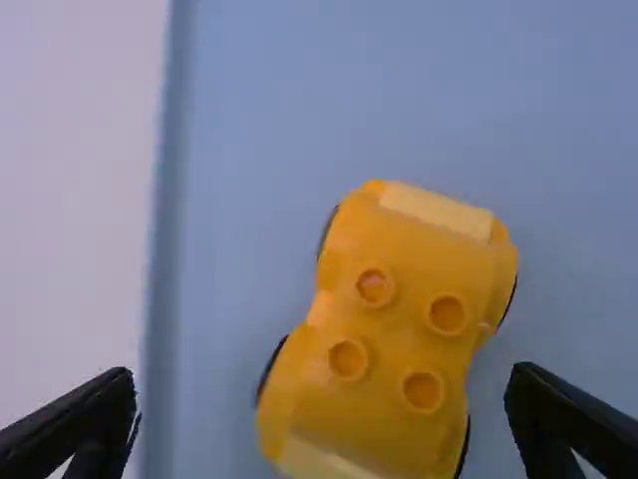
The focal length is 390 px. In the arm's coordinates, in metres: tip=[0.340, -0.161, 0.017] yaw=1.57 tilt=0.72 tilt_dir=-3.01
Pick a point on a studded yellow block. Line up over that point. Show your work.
Studded yellow block: pixel (364, 399)
Where the gripper would land: (340, 374)
Gap right in the picture ≈ 0.010 m
Gap up in the picture ≈ -0.002 m
Picture right, in the arm's axes = (cos(yaw), sin(yaw)) = (cos(1.57), sin(1.57)) = (0.001, 1.000)
Picture up, in the arm's axes = (-sin(yaw), cos(yaw)) = (-1.000, 0.001)
Move = gap right * picture right + gap up * picture up = 0.010 * (0.001, 1.000) + (-0.002) * (-1.000, 0.001) = (0.002, 0.010) m
New position = tip + move = (0.340, -0.161) + (0.002, 0.010) = (0.342, -0.151) m
Length of the move = sqrt(0.002^2 + 0.010^2) = 0.010 m
Already lined up (within 0.02 m)? 0.010 < 0.02, so yes
